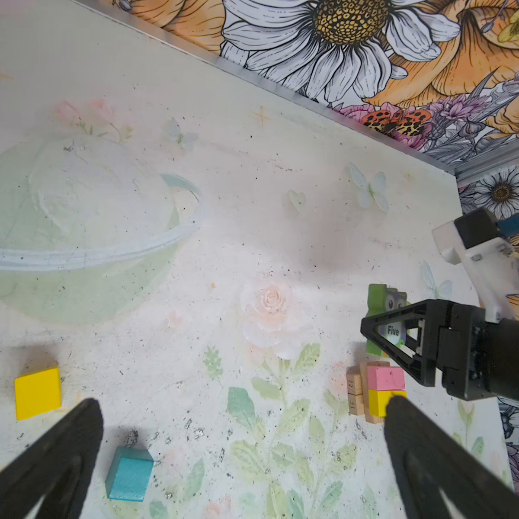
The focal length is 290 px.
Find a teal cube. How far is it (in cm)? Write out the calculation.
Pixel: (130, 471)
Endpoints: (109, 470), (149, 479)
Size in the image = √((149 − 109)² + (479 − 470)²) = 41 px
True size ≈ 3.5 cm
Depth = focal length × true size / size in the image = 290 × 3.5 / 41 = 24.8 cm
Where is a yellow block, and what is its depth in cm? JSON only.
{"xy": [378, 397], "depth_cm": 39.4}
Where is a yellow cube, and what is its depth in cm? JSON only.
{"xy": [38, 386], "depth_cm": 23.8}
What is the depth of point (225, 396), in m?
0.34
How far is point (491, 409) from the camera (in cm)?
59.5
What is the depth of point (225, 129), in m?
0.42
